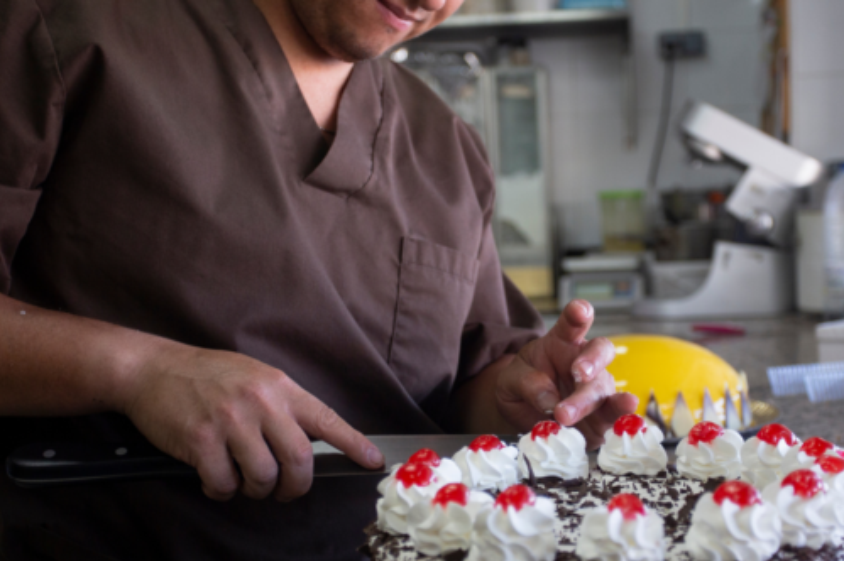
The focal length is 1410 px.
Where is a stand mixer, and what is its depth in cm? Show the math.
Location: (755, 208)
Opposite edges: (733, 316), (753, 127)
Apparent size = sqrt((753 - 733)^2 + (316 - 127)^2) = 190 px
Real size ≈ 33.2 cm
Depth = focal length * real size / apparent size = 1410 * 33.2 / 190 = 246.4 cm
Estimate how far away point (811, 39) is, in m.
2.714
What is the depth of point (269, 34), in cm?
109.0
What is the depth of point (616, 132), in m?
3.353
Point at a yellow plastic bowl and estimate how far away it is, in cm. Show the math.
Location: (675, 375)
Opposite edges: (616, 355), (745, 396)
Apparent size = sqrt((745 - 616)^2 + (396 - 355)^2) = 135 px
Real size ≈ 14.1 cm
Depth = focal length * real size / apparent size = 1410 * 14.1 / 135 = 147.3 cm
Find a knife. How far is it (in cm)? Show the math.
Location: (164, 465)
Opposite edges: (7, 470), (515, 440)
Apparent size = sqrt((515 - 7)^2 + (470 - 440)^2) = 509 px
Real size ≈ 35.2 cm
Depth = focal length * real size / apparent size = 1410 * 35.2 / 509 = 97.5 cm
